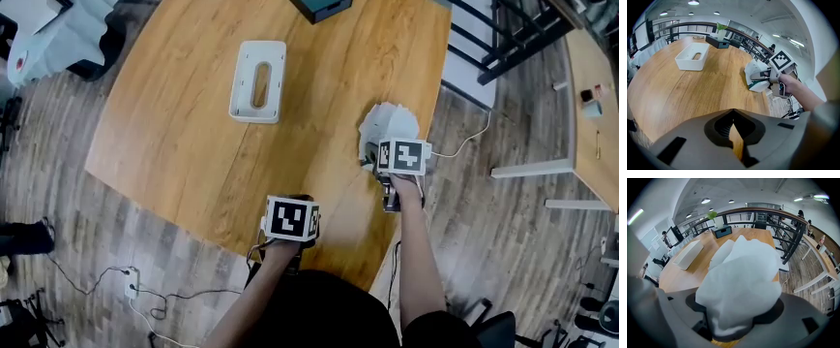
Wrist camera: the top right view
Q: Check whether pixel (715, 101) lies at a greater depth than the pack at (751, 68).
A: no
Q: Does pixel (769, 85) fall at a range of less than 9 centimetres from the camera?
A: no
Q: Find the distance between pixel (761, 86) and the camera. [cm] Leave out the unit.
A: 22.1
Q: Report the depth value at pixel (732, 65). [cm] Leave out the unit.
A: 31.6
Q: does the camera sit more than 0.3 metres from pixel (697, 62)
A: no
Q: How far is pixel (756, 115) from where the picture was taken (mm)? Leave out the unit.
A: 73
